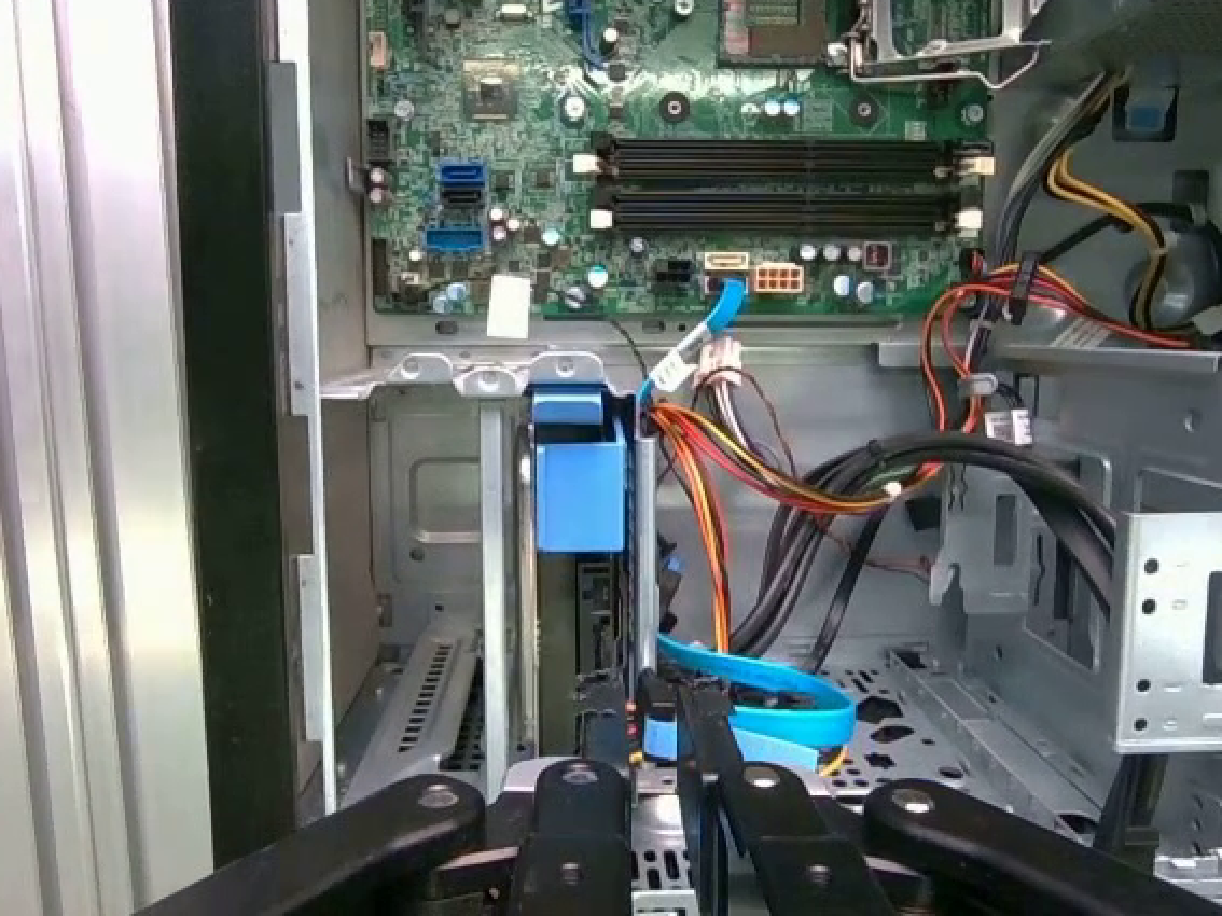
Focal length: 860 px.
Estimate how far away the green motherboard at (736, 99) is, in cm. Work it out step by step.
True size ≈ 24.8 cm
Opposite edges: (365, 99), (986, 99)
Apparent size = 986 - 365 = 621 px
Distance from the camera = focal length × true size / apparent size = 860 × 24.8 / 621 = 34.3 cm
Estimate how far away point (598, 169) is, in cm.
32.3
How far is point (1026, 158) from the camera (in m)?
0.353
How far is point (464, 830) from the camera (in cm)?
10.0
